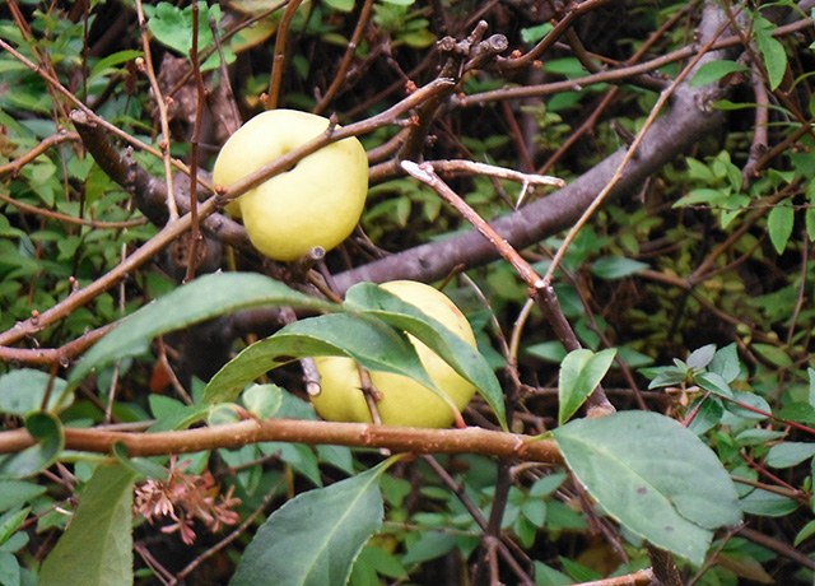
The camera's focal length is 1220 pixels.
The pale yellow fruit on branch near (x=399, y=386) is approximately six centimetres in width.
